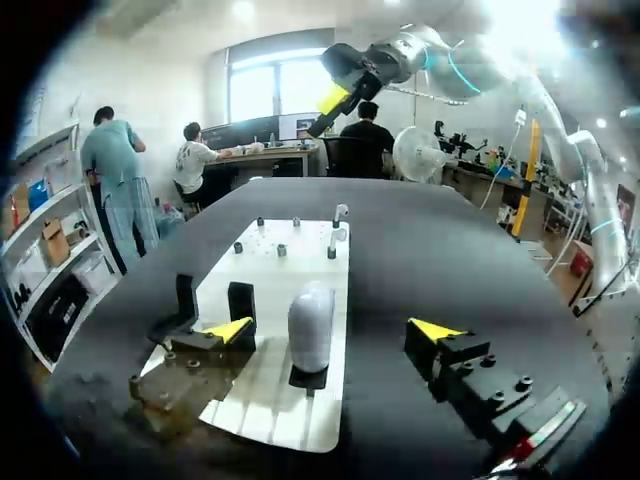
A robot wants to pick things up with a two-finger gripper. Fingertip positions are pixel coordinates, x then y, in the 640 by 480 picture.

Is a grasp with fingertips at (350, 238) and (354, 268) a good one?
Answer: No

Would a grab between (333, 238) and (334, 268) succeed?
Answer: Yes

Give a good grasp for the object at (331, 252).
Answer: [[318, 252], [344, 251]]

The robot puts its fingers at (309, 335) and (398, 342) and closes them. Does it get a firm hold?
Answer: No

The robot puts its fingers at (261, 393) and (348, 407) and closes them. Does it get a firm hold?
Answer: No

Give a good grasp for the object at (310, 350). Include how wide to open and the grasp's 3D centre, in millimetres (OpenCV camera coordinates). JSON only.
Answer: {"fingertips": [[276, 334], [350, 341]], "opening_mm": 44, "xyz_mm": [-10, 55, 115]}

